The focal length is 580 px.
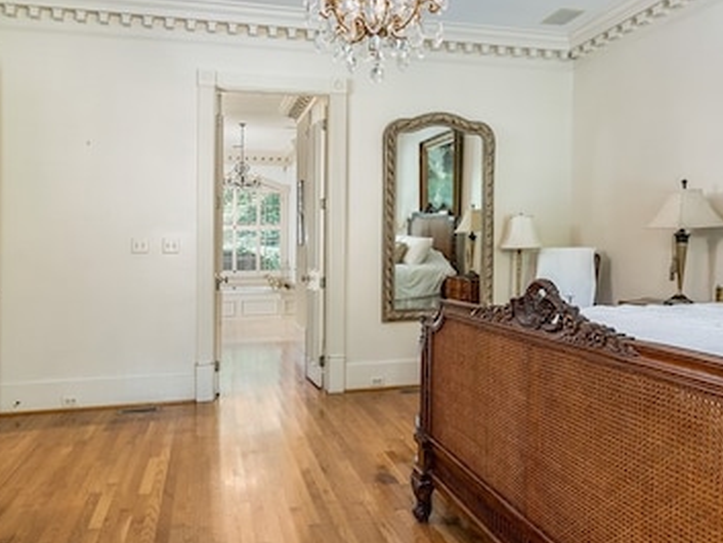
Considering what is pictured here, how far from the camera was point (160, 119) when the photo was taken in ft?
13.5

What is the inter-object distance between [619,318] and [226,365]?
156 inches

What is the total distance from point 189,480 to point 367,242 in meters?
2.36

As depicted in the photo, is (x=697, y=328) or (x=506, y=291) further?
(x=506, y=291)

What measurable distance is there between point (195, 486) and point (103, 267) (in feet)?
6.45

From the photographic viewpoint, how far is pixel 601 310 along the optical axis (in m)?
2.71

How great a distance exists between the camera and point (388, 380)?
473 centimetres

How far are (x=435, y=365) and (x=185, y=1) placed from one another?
10.2ft

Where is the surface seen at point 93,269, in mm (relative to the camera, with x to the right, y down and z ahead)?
(-1900, -15, 4058)

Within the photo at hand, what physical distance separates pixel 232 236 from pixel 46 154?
6.19m

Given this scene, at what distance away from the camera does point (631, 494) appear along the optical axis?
139 cm

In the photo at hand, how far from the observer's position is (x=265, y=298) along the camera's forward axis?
9091mm

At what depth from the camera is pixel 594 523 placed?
1.52 metres

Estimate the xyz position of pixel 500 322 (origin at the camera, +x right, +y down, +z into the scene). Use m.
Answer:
(0.48, 0.18, 2.02)

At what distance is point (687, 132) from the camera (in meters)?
3.80

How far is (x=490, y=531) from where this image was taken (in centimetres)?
204

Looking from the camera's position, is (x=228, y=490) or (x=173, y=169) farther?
(x=173, y=169)

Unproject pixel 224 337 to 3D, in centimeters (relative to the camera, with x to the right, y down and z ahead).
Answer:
(-171, 81, 719)

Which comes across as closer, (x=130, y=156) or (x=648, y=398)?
(x=648, y=398)

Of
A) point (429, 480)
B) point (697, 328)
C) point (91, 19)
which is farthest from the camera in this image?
point (91, 19)

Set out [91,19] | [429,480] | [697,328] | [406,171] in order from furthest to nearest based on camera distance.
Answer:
1. [406,171]
2. [91,19]
3. [429,480]
4. [697,328]

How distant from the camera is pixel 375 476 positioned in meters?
2.95

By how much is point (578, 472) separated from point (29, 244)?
12.4 ft
